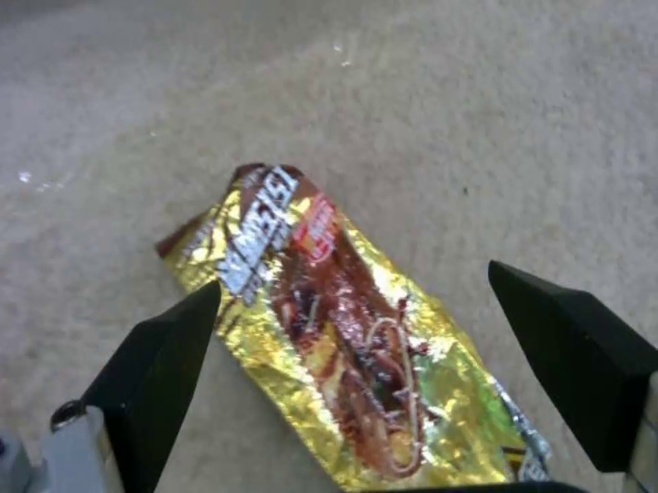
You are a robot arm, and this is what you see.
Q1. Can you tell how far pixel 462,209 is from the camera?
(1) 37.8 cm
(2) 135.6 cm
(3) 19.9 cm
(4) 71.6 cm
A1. (3)

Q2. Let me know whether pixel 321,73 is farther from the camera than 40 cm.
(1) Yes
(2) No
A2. (2)

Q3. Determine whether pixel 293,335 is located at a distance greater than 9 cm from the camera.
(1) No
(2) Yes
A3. (2)

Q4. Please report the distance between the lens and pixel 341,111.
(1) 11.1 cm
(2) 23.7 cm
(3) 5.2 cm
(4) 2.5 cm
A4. (2)

